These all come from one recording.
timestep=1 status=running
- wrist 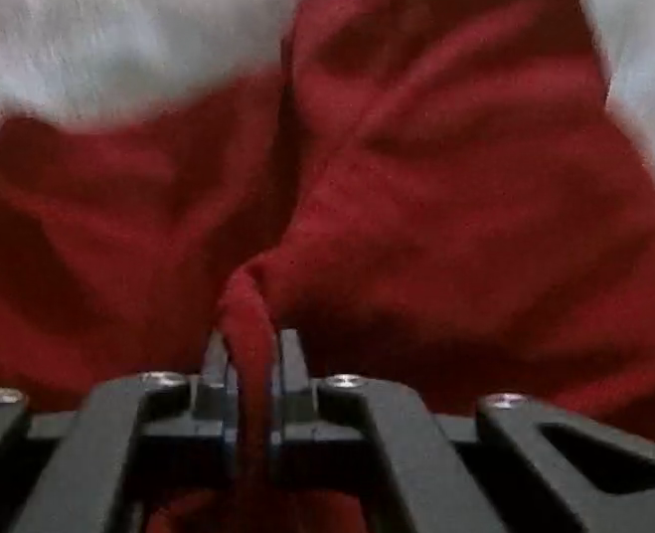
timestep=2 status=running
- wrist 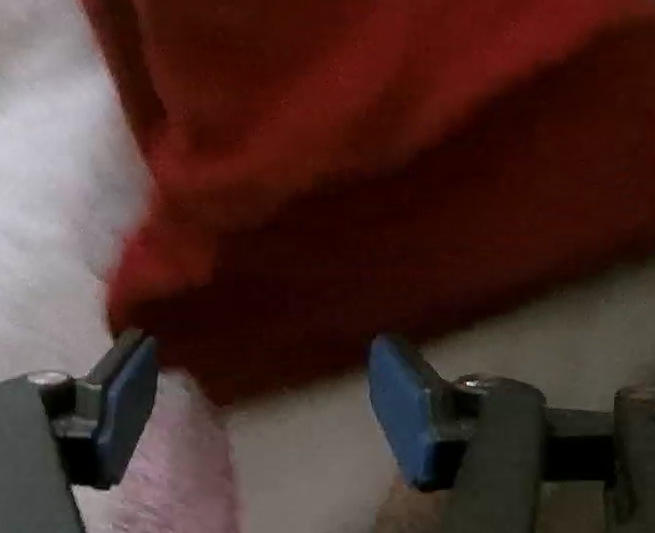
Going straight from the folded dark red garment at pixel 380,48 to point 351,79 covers 2 cm.
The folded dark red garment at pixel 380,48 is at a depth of 27 cm.
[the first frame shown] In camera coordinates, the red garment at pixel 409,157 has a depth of 24 cm.
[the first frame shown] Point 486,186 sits 23 cm from the camera.
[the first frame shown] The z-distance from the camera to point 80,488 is 7 cm.
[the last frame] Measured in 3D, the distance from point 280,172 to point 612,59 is 14 cm.
